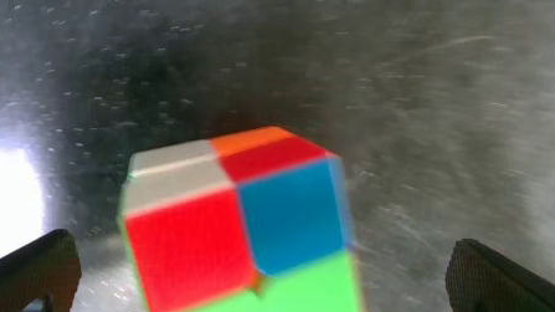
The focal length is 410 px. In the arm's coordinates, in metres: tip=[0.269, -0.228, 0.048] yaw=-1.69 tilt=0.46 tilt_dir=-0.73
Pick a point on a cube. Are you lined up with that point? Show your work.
Cube: pixel (236, 221)
Where the gripper would land: (264, 243)
Error right in the picture ≈ -0.008 m
Error up in the picture ≈ 0.007 m
Picture right, in the arm's axes = (cos(yaw), sin(yaw)) = (cos(-1.69), sin(-1.69)) = (-0.119, -0.993)
Picture up, in the arm's axes = (-sin(yaw), cos(yaw)) = (0.993, -0.119)
Move = error right * picture right + error up * picture up = -0.008 * (-0.119, -0.993) + 0.007 * (0.993, -0.119) = (0.008, 0.007) m
New position = tip + move = (0.269, -0.228) + (0.008, 0.007) = (0.277, -0.221) m
Length of the move = sqrt(0.008^2 + 0.007^2) = 0.011 m
Lined up (within 0.02 m)? 0.011 < 0.02, so yes
